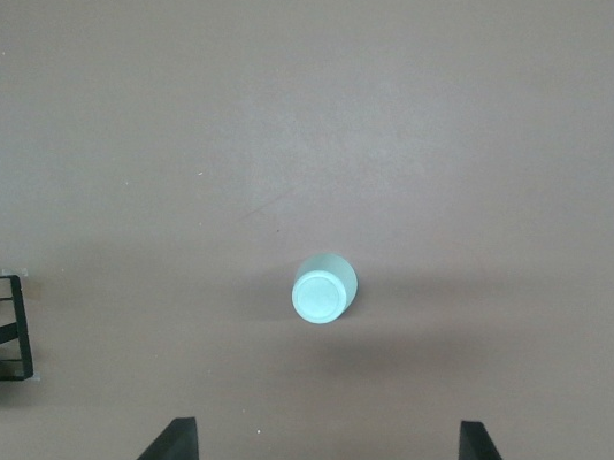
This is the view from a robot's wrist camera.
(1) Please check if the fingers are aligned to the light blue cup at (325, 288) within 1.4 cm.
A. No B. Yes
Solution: A.
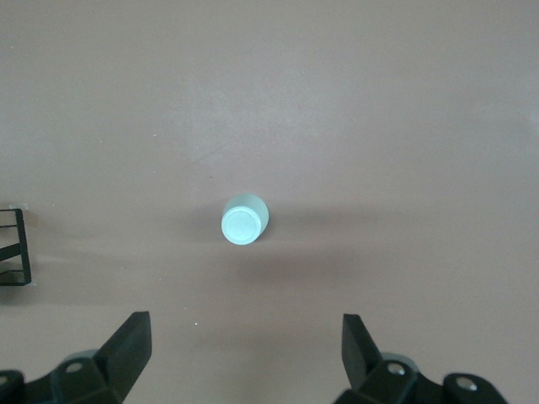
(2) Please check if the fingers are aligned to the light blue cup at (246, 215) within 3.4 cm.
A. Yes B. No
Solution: A.
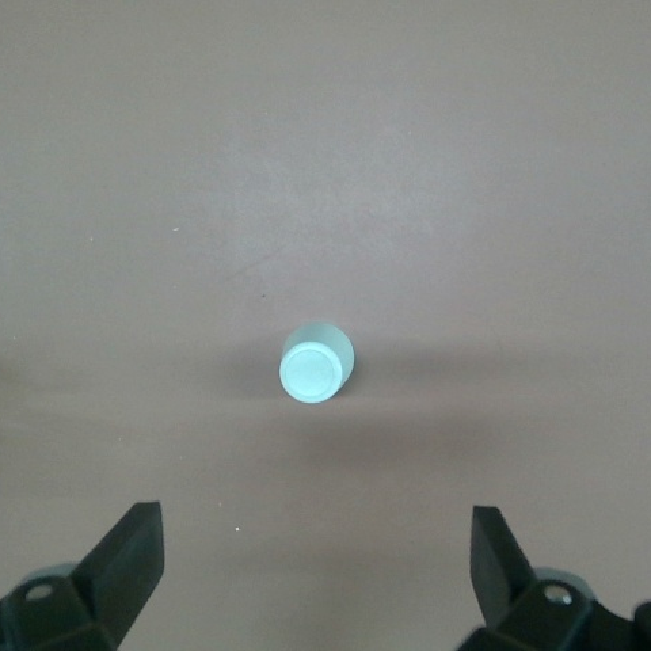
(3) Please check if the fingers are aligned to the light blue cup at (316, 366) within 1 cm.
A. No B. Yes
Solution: A.
